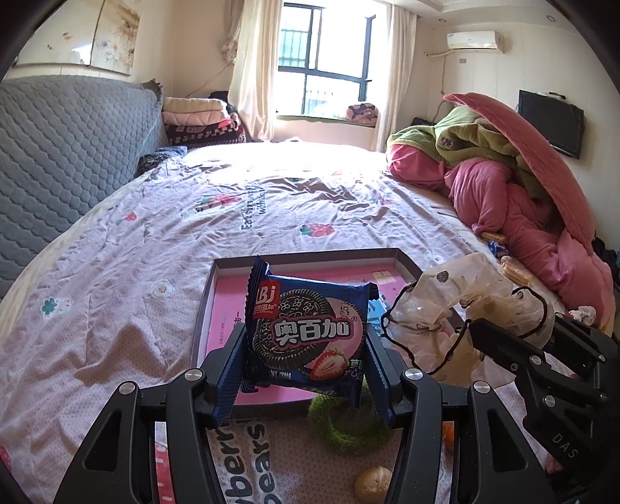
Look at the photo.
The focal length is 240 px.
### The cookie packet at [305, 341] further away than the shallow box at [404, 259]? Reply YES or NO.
NO.

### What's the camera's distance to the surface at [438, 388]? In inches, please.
2.6 inches, roughly.

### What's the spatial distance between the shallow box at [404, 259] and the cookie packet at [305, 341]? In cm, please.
My estimate is 31.4 centimetres.

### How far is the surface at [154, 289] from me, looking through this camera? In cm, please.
29.1 centimetres or so.

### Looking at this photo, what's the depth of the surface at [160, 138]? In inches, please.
Roughly 49.1 inches.

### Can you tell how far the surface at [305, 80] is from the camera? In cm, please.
It's 264.1 centimetres away.

